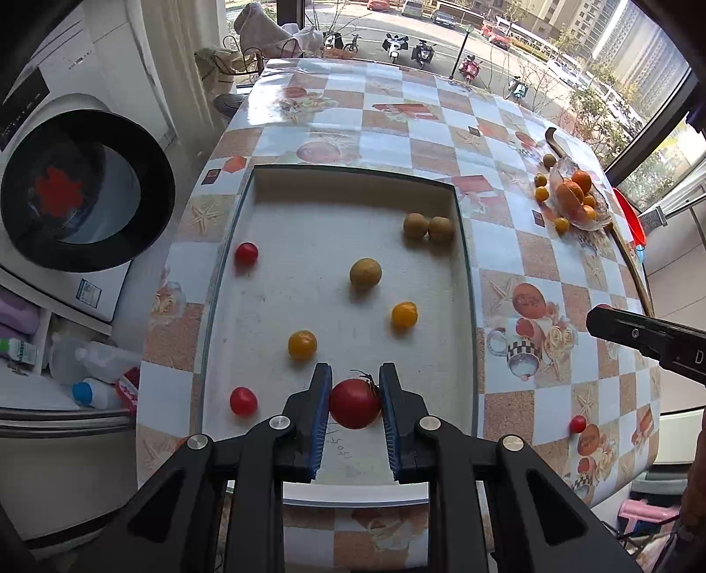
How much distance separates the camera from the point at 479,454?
63 millimetres

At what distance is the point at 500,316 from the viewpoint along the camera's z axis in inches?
9.84

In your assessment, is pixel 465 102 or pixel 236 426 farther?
pixel 465 102

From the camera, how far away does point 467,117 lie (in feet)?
1.188

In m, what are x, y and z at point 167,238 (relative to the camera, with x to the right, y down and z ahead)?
(-0.699, -0.234, 0.815)

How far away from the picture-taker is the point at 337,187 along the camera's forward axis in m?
0.265

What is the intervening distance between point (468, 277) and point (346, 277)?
0.108m

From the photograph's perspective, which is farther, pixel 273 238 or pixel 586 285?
pixel 586 285

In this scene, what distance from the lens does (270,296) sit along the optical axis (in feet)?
0.753

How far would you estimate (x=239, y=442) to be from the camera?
68 mm

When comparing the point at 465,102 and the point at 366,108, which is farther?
the point at 465,102

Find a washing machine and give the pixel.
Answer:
(83,190)

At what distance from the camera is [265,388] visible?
0.204m

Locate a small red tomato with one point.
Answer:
(577, 424)

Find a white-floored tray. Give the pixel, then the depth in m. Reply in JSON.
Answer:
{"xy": [353, 176], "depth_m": 0.254}

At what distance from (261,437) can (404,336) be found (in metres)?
0.177

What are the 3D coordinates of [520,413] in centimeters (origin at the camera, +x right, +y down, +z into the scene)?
(16.5, 11.2, 22.0)

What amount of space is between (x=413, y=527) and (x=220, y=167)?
434 mm

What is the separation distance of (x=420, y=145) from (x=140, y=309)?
0.946 meters

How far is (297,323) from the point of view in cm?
22.4
